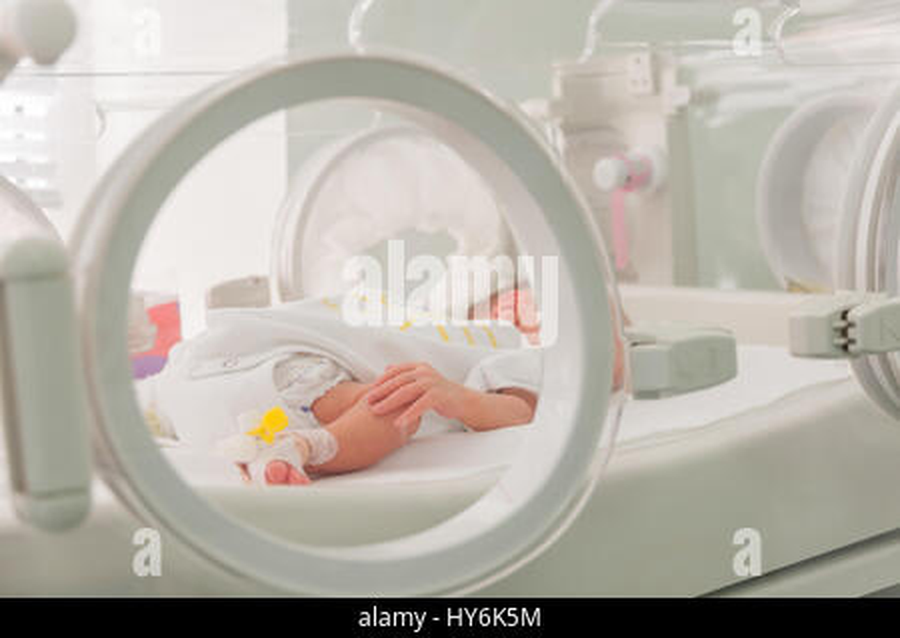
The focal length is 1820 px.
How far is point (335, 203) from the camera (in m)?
1.07
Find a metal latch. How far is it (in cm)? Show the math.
Location: (679, 359)
Opposite edges: (631, 361), (737, 355)
Size in the image = sqrt((737 - 631)^2 + (361 - 355)^2) = 106 px
True size ≈ 4.5 cm
Depth = focal length * true size / size in the image = 1820 * 4.5 / 106 = 77.3 cm
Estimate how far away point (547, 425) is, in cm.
73.6
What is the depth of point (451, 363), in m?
0.89
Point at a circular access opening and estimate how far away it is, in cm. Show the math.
Location: (535, 225)
Opposite edges: (143, 137), (575, 513)
Size in the image = sqrt((575 - 143)^2 + (513 - 137)^2) = 573 px
True size ≈ 22.1 cm
Depth = focal length * true size / size in the image = 1820 * 22.1 / 573 = 70.2 cm
